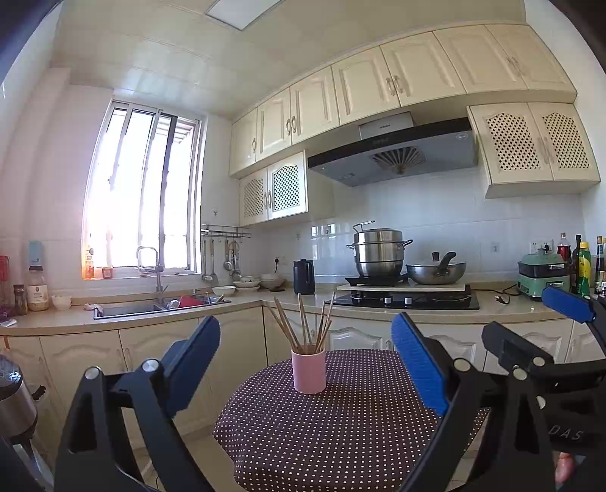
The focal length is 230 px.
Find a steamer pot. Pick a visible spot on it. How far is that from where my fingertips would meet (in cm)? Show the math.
Where the fingertips would meet: pixel (304, 313), depth ≈ 13.1 cm
Steamer pot: pixel (379, 252), depth ≈ 114.9 cm
Forward = object depth − fingertip depth = 114.9 − 13.1 = 101.8 cm
Right of the fingertips ≈ 38.1 cm
Down from the fingertips ≈ -3.7 cm
Total distance = √(forward² + right² + down²) = √(101.8² + 38.1² + (-3.7)²) = 108.8 cm
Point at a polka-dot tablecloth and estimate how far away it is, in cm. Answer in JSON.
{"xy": [333, 428], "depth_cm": 35.5}
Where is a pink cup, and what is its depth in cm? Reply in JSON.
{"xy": [309, 371], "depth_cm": 49.7}
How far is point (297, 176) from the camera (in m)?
1.55
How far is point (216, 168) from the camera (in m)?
1.81
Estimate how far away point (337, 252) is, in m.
1.75
